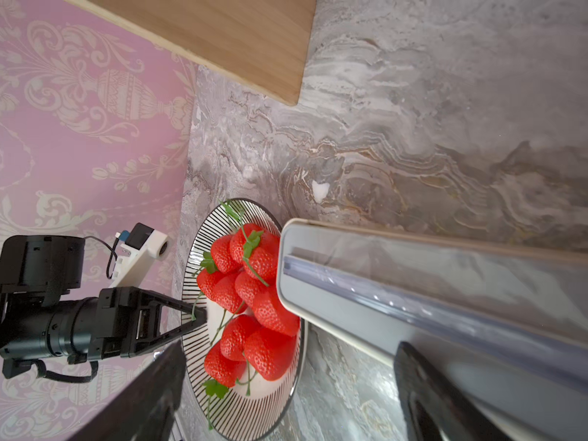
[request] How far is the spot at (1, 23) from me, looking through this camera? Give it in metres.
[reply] 0.349 metres, roughly.
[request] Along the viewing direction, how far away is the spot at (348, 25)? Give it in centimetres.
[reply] Estimated at 20.9 centimetres.
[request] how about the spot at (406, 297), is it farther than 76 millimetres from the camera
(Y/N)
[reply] Y
